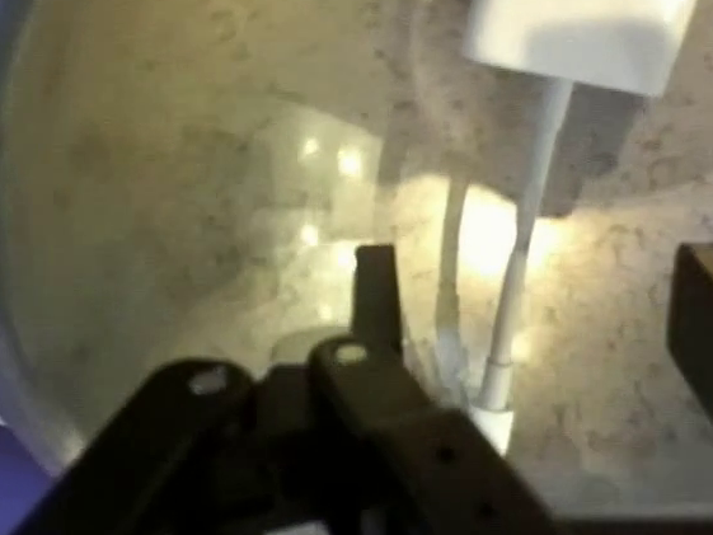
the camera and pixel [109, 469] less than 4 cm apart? No.
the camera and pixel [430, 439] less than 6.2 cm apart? No.
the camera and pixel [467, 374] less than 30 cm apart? Yes.
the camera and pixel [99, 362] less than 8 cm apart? No.
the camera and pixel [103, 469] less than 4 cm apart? No.
